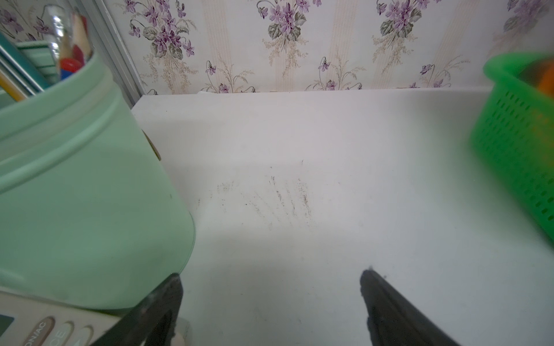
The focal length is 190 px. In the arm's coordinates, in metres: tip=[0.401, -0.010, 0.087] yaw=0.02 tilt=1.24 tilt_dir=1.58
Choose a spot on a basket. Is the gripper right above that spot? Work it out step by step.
Basket: pixel (503, 146)
Spot straight below the gripper: (273, 315)
Error right in the picture ≈ 0.268 m
Error up in the picture ≈ 0.144 m
Picture right, in the arm's axes = (cos(yaw), sin(yaw)) = (cos(0.02), sin(0.02)) = (1.000, 0.020)
Picture up, in the arm's axes = (-sin(yaw), cos(yaw)) = (-0.020, 1.000)
Move = error right × picture right + error up × picture up = 0.268 × (1.000, 0.020) + 0.144 × (-0.020, 1.000) = (0.265, 0.149) m
Target = tip + move = (0.401, -0.010) + (0.265, 0.149) = (0.666, 0.139) m
Length of the move = √(0.265² + 0.149²) = 0.304 m
Lined up (within 0.02 m)? 0.304 ≥ 0.02, so no
